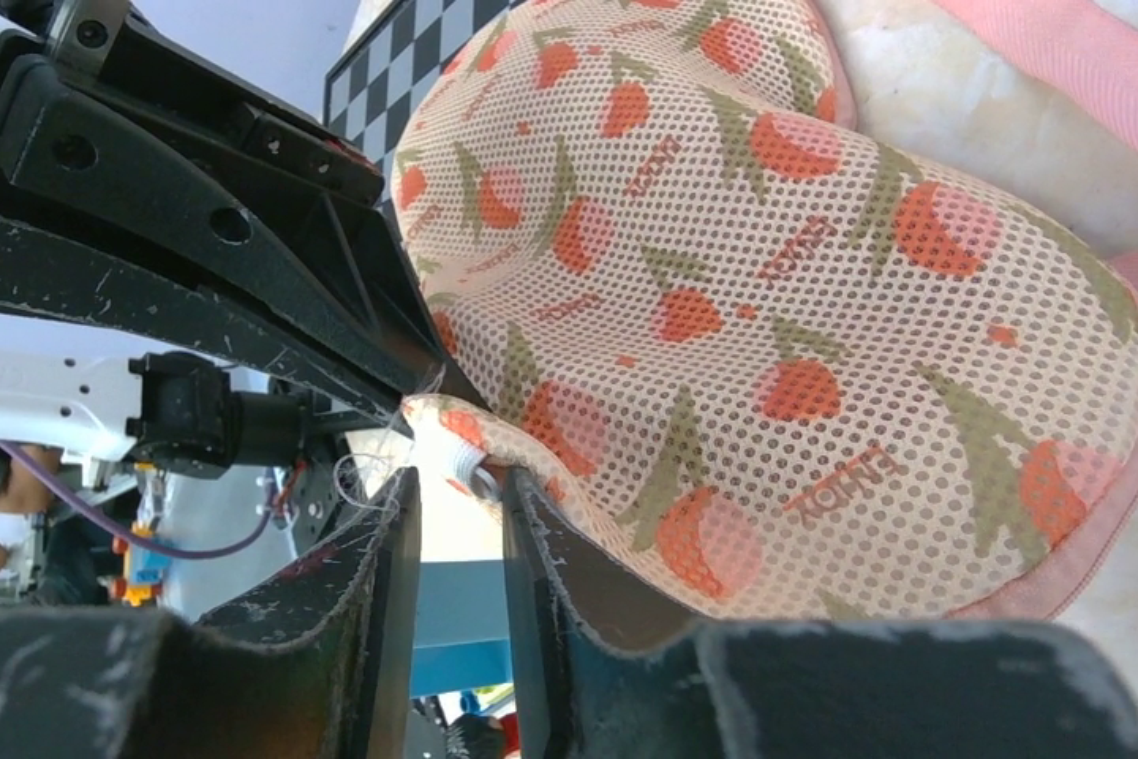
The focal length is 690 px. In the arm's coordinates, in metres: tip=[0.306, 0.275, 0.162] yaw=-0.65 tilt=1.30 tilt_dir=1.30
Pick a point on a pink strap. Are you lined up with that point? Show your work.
Pink strap: at (1064, 40)
Going straight down, the gripper lands at: (574, 487)
Error right in the picture ≈ 0.091 m
Error up in the picture ≈ 0.123 m
Picture right, in the arm's axes = (cos(yaw), sin(yaw)) = (cos(-0.65), sin(-0.65)) = (0.796, -0.605)
Picture up, in the arm's axes = (-sin(yaw), cos(yaw)) = (0.605, 0.796)
Move = error right × picture right + error up × picture up = 0.091 × (0.796, -0.605) + 0.123 × (0.605, 0.796) = (0.147, 0.043) m
New position = tip + move = (0.306, 0.275) + (0.147, 0.043) = (0.453, 0.318) m
Distance to move = √(0.147² + 0.043²) = 0.153 m
Lined up (within 0.02 m)? 0.153 ≥ 0.02, so no
